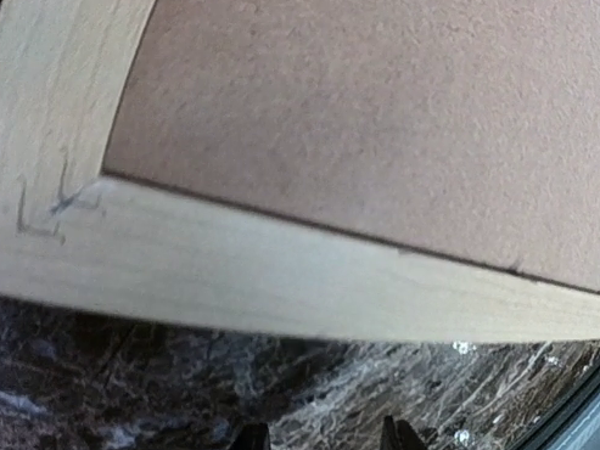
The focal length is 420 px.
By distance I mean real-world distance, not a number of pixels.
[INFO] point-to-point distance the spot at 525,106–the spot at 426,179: 0.042 metres
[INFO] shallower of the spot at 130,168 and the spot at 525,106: the spot at 130,168
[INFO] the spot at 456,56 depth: 0.092 metres
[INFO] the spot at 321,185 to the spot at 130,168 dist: 0.037 metres
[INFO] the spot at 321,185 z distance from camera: 0.084 metres
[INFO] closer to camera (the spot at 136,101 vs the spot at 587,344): the spot at 136,101
